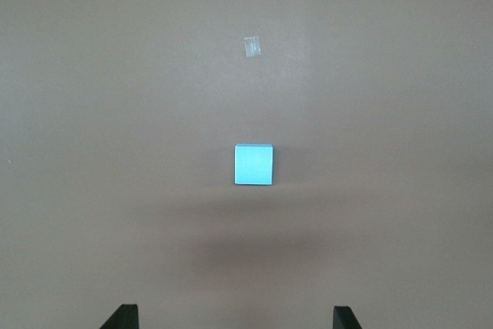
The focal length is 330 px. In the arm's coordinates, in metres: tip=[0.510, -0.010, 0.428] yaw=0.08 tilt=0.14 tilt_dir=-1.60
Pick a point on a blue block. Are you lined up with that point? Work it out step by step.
Blue block: pixel (252, 158)
Where the gripper would land: (255, 173)
Offset right in the image ≈ -0.004 m
Offset up in the image ≈ 0.024 m
Image right, in the arm's axes = (cos(yaw), sin(yaw)) = (cos(0.08), sin(0.08)) = (0.997, 0.080)
Image up, in the arm's axes = (-sin(yaw), cos(yaw)) = (-0.080, 0.997)
Move = offset right · image right + offset up · image up = -0.004 · (0.997, 0.080) + 0.024 · (-0.080, 0.997) = (-0.006, 0.024) m
New position = tip + move = (0.510, -0.010) + (-0.006, 0.024) = (0.504, 0.014) m
Length of the move = √((-0.006)² + 0.024²) = 0.025 m
Lined up (within 0.02 m)? 0.025 ≥ 0.02, so no
